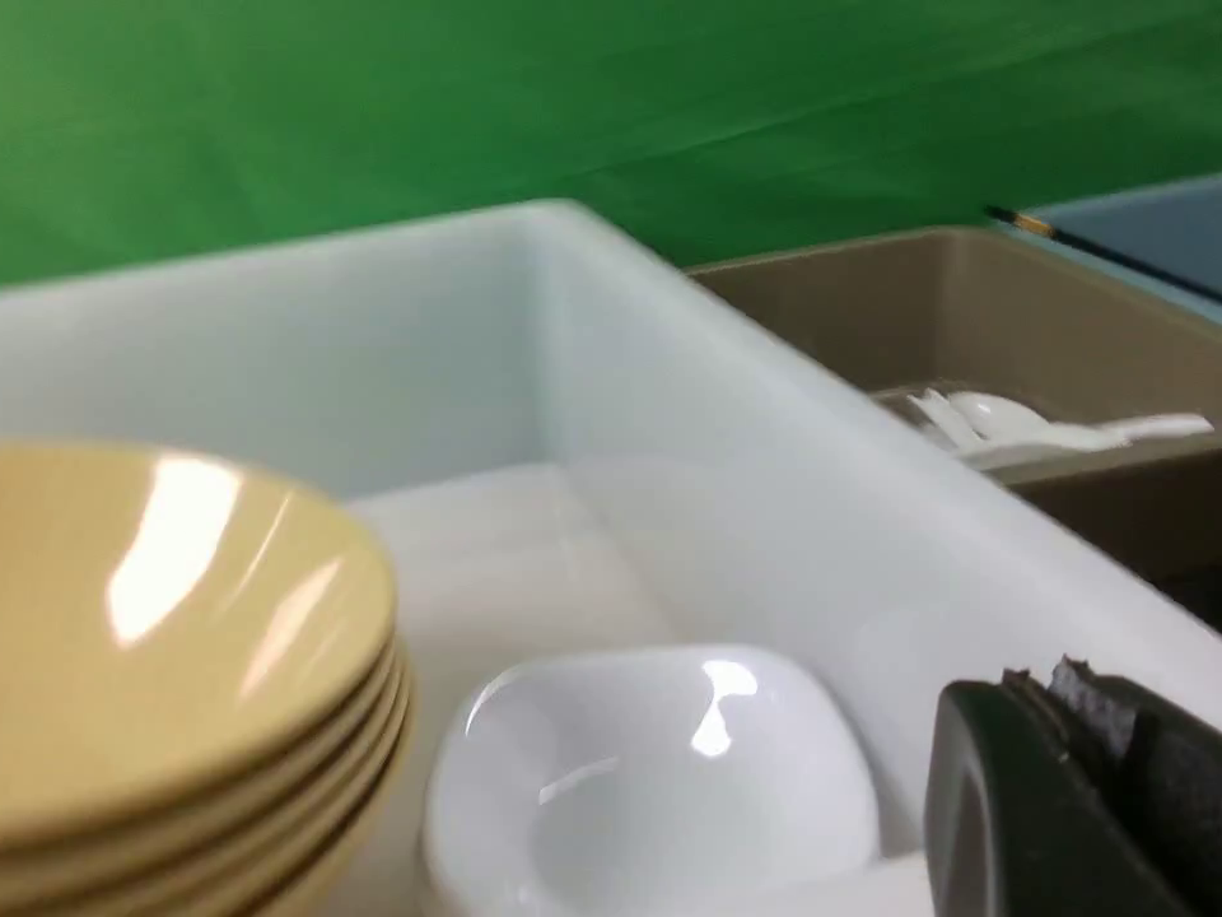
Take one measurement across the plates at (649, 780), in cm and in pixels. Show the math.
Physical size ~ 13.2 cm
Opposite edges: (428, 793), (868, 769)
Apparent size = sqrt((868 - 428)**2 + (793 - 769)**2) = 441 px
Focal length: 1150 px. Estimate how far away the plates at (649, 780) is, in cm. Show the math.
Depth = focal length * physical size / apparent size = 1150 * 13.2 / 441 = 34.4 cm
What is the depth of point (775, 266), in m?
0.670
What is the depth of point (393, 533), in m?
0.605
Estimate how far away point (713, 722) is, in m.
0.371
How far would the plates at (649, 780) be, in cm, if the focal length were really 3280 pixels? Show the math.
Depth = focal length * physical size / apparent size = 3280 * 13.2 / 441 = 98.2 cm
